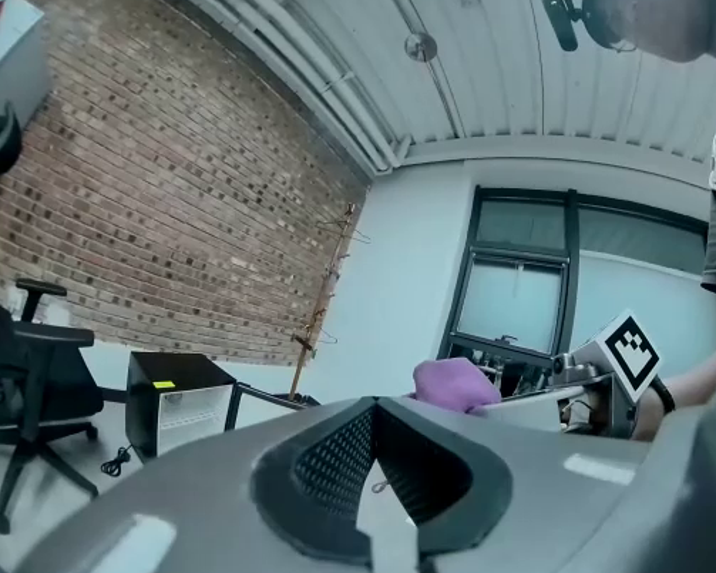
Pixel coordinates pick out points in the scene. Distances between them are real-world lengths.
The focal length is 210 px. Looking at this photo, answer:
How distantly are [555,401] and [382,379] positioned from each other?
1621 mm

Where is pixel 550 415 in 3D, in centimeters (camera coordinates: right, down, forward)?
(14.6, 9.9, 11.2)

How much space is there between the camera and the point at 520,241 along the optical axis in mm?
1621

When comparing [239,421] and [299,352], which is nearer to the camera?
[239,421]

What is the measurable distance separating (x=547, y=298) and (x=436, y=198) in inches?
50.36

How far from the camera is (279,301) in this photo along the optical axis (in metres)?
1.732

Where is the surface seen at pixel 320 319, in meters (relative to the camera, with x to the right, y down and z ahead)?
(-0.368, 0.330, 2.102)

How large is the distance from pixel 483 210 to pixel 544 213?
59.8cm

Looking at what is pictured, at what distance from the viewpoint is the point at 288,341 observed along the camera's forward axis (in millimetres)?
1854

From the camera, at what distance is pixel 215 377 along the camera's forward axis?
0.889 metres

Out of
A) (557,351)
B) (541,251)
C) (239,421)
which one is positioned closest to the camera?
(239,421)

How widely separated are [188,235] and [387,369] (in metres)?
1.665

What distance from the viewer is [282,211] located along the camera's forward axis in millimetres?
1613

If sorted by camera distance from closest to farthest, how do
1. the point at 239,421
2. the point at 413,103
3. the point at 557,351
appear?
1. the point at 239,421
2. the point at 557,351
3. the point at 413,103

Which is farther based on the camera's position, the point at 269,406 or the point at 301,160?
the point at 301,160

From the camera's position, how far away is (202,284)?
125.5 cm

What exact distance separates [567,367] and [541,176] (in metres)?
2.132

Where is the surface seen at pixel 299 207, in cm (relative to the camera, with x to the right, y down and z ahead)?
(-48.8, -65.7, 172.0)

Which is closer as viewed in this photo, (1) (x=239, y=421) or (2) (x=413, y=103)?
(1) (x=239, y=421)

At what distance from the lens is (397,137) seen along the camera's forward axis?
201.7 cm

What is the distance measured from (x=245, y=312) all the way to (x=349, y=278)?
994mm

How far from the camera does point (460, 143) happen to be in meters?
1.693

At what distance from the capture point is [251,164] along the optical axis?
134.2 cm
